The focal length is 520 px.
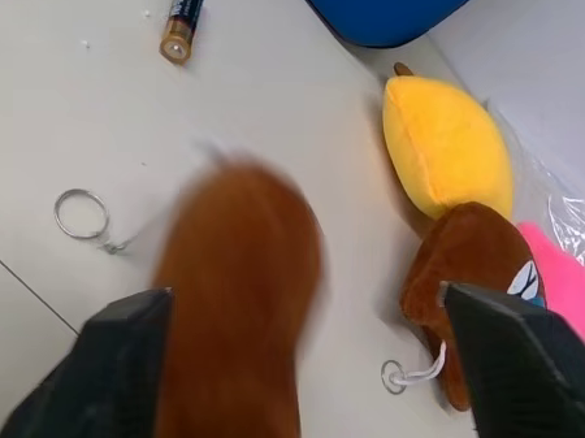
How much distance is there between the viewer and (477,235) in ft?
0.92

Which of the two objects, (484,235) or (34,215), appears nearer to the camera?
(34,215)

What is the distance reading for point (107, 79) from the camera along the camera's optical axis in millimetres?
212

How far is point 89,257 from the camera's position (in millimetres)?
171

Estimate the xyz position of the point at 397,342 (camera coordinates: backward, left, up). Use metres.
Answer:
(-0.273, -0.056, -0.066)

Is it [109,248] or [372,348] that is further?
[372,348]

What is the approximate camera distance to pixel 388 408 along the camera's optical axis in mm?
246

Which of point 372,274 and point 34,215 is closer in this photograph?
point 34,215

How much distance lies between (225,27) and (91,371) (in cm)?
25.2

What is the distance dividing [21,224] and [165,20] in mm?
139

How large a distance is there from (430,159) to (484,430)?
0.779 feet

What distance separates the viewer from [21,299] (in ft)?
0.49

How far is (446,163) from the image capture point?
305 mm

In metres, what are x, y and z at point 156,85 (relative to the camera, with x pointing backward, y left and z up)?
(-0.231, 0.062, 0.061)

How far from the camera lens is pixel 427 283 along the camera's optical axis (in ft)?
0.86

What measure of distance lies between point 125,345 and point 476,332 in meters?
0.06

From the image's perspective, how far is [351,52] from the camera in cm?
37.7
